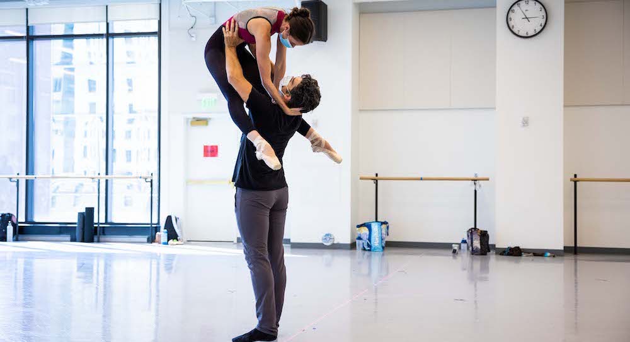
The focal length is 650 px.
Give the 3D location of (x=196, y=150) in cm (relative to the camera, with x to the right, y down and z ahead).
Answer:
(-178, -31, 976)

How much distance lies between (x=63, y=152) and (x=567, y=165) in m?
7.42

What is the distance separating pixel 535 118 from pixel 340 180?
8.49 feet

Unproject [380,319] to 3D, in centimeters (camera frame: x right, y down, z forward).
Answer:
(40, 90, 390)

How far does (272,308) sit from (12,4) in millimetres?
8840

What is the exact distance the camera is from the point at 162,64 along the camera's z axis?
31.9ft

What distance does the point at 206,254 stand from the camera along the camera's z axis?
25.6 feet

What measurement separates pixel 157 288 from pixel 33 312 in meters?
1.16

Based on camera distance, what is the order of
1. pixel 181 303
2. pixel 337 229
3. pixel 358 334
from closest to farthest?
1. pixel 358 334
2. pixel 181 303
3. pixel 337 229

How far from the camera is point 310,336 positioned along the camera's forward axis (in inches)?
135

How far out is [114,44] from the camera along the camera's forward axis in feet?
32.9

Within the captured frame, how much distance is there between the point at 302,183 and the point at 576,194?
3.58 m

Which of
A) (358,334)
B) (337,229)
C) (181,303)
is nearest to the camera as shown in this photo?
(358,334)

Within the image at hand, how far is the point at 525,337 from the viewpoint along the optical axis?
3473mm

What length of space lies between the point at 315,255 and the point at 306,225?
1.06 metres

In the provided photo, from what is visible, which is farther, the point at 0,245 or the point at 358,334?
the point at 0,245

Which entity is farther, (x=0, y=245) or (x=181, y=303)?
(x=0, y=245)

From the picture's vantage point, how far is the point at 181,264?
6.72 meters

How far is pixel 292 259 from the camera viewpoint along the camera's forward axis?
24.1ft

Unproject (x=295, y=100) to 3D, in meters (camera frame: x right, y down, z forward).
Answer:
(-0.10, -0.35, 3.26)

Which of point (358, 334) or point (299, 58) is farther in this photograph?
point (299, 58)

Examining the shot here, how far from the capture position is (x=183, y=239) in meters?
9.55

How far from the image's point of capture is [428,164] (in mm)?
8938
